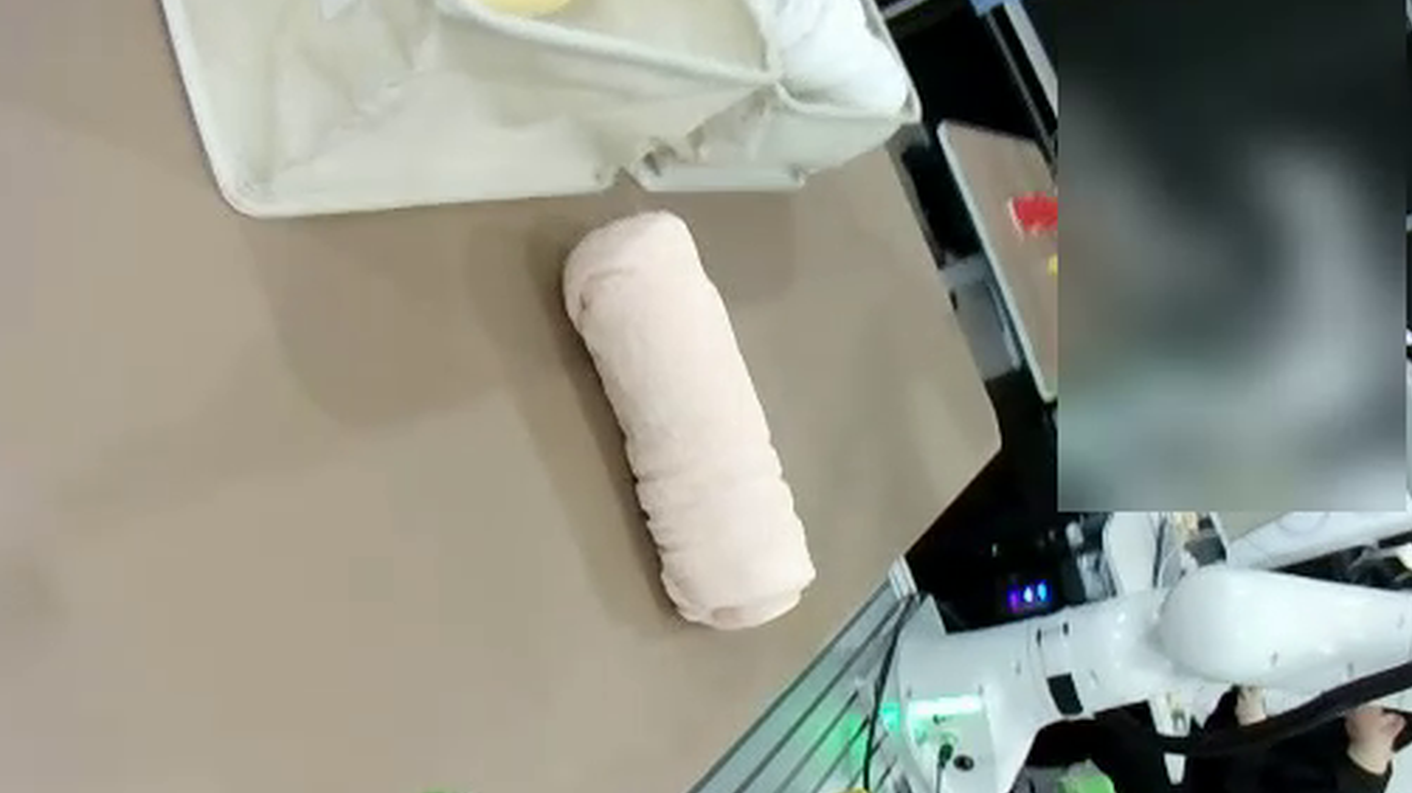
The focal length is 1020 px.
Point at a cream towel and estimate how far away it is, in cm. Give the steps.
Position in the image: (645, 302)
Endpoints: (616, 224), (757, 622)
Apparent size = √((757 − 616)² + (622 − 224)²) = 422 px
Physical size ≈ 21.2 cm
Distance = focal length × physical size ÷ apparent size = 1020 × 21.2 ÷ 422 = 51.2 cm
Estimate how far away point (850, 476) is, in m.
0.76
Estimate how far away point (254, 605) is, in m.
0.33
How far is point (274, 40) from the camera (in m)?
0.33
